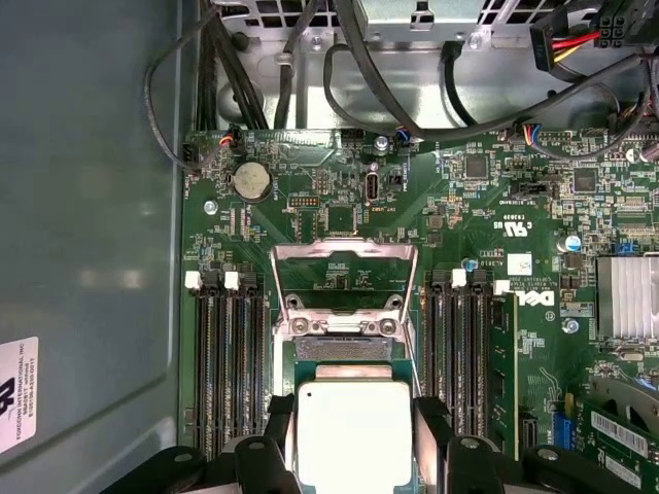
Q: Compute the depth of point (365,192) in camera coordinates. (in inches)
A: 8.7 inches
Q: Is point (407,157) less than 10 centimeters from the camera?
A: no
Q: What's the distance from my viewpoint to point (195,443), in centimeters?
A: 21.7 centimeters
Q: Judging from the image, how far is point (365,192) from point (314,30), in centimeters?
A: 10.1 centimeters
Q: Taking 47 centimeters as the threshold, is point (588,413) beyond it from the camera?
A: no
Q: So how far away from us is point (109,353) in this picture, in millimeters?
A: 162 millimeters
